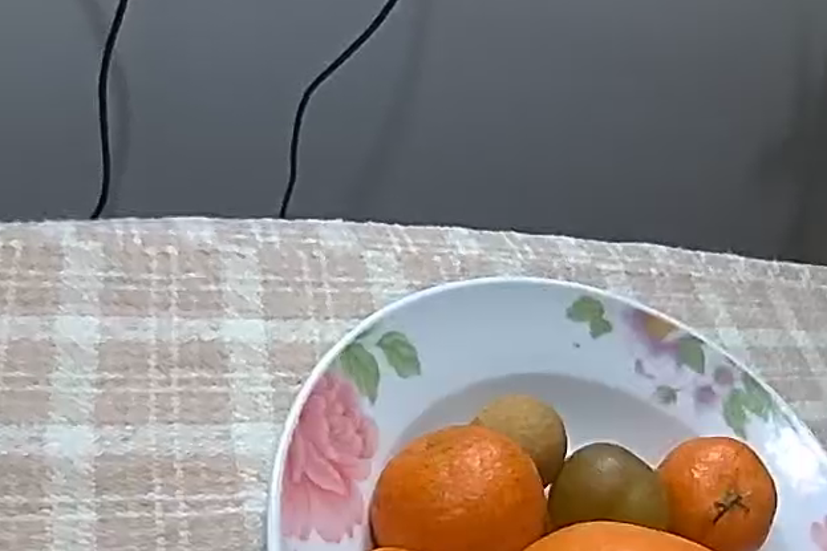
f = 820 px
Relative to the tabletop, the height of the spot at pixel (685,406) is 0.02 metres.
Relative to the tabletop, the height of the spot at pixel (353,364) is 0.03 metres.
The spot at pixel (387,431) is 0.02 metres above the tabletop.
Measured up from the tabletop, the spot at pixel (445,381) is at 0.02 metres.
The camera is 0.18 metres above the tabletop.
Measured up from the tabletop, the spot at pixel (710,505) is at 0.03 metres.
